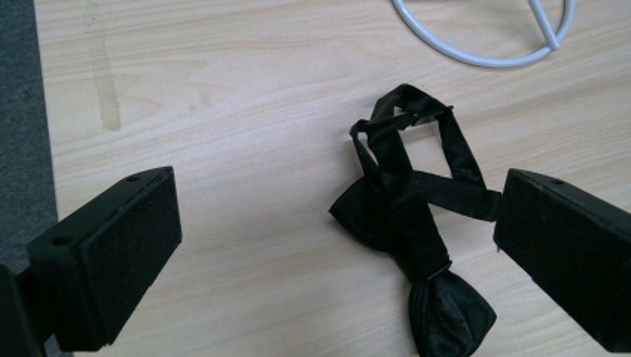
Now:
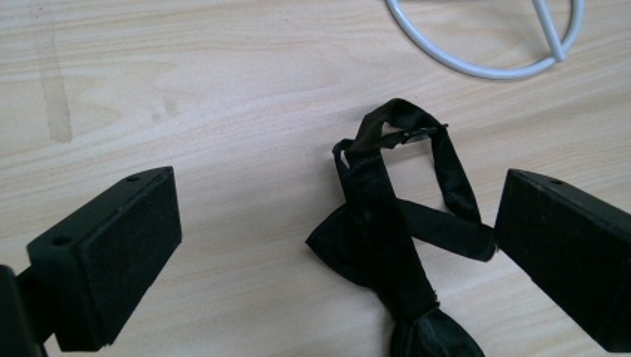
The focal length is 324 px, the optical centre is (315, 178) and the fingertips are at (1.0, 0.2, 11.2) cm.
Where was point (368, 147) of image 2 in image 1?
[383, 122]
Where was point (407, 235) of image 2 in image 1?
[422, 203]
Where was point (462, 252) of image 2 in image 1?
[469, 213]
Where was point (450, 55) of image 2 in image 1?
[453, 48]
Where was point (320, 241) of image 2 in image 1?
[343, 210]
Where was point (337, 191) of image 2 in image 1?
[355, 167]
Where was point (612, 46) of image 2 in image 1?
[604, 36]
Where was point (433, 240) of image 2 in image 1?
[445, 204]
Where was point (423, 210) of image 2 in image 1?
[434, 179]
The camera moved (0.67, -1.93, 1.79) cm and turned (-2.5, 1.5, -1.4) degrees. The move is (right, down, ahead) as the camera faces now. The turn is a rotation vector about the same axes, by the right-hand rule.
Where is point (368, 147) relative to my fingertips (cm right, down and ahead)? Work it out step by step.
In image 1: (383, 122)
Lens distortion: small
Corrected for the turn = (383, 122) rotated by (2.5, -1.5, 1.4) degrees = (376, 109)
Parallax in y = 109 - 147 = -38 px
Pixels from centre = 109 - 178 = -69 px
Depth = (focal length * move down - pixels from centre * move ahead) / parallax = (324 * (-1.93) - (-69) * 1.79) / (-38) = (-625.32 - (-123.51)) / (-38) = -501.81 / (-38) = 13.2 cm
Right of the camera = (x - centre x) * depth / focal length = (368 - 315) * 13.2 / 324 = 2.2 cm
Down from the camera = (y - centre y) * depth / focal length = (147 - 178) * 13.2 / 324 = -1.3 cm
From the fingertips = (right, down, depth) - fingertips = (2.2, -1.3, 13.2) - (1.0, 0.2, 11.2) = (1.2, -1.5, 2.0) cm
Would the fingertips close on that exact spot? no
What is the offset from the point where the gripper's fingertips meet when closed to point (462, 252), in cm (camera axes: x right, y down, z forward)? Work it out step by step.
In image 1: (469, 213)
Lens distortion: small
Corrected for the turn = (469, 213) rotated by (2.5, -1.5, 1.4) degrees = (457, 202)
Parallax in y = 202 - 252 = -50 px
Pixels from centre = 202 - 178 = 24 px
Depth = (focal length * move down - pixels from centre * move ahead) / parallax = (324 * (-1.93) - 24 * 1.79) / (-50) = (-625.32 - 42.96) / (-50) = -668.28 / (-50) = 13.4 cm
Right of the camera = (x - centre x) * depth / focal length = (462 - 315) * 13.4 / 324 = 6.1 cm
Down from the camera = (y - centre y) * depth / focal length = (252 - 178) * 13.4 / 324 = 3.1 cm
From the fingertips = (right, down, depth) - fingertips = (6.1, 3.1, 13.4) - (1.0, 0.2, 11.2) = (5.1, 2.9, 2.2) cm
Would the fingertips close on that exact spot? no
